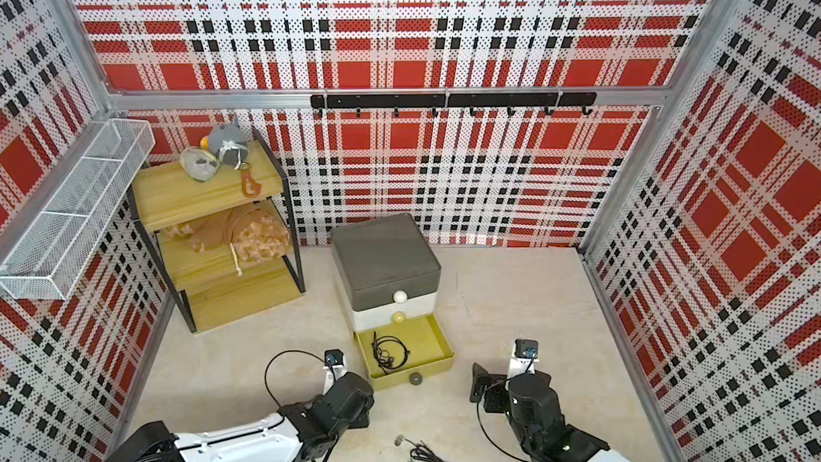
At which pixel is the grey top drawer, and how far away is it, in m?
(384, 259), 0.926 m
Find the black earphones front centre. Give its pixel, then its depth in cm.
(421, 452), 86.7 cm
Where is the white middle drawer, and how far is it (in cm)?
(375, 314), 92.9 cm
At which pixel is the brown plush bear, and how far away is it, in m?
(259, 231), 0.904 m
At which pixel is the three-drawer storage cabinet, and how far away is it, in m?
(389, 275), 0.894 m
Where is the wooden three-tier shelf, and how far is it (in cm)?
(220, 222), 91.3 cm
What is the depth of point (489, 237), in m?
1.279
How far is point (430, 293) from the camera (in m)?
0.944
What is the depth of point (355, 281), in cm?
88.5
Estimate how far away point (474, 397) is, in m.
0.793
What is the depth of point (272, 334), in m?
1.065
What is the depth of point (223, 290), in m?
1.136
